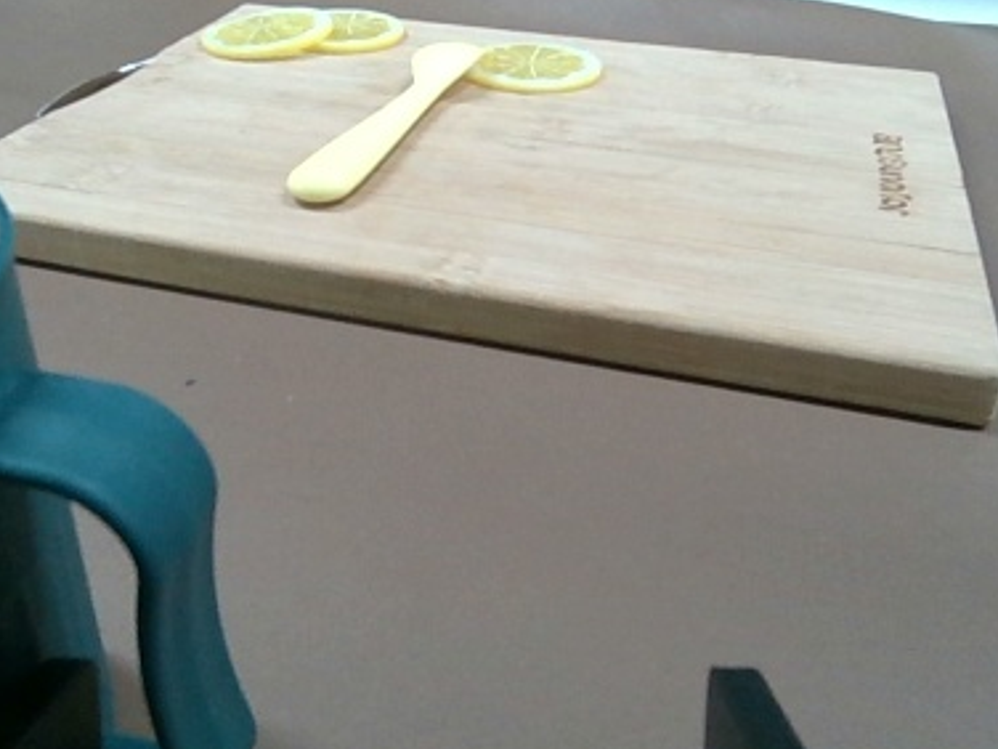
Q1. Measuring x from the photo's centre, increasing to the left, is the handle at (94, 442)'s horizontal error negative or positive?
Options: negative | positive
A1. positive

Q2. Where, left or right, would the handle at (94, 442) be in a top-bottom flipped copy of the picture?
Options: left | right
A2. left

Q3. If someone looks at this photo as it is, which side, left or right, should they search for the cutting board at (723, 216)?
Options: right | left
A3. right

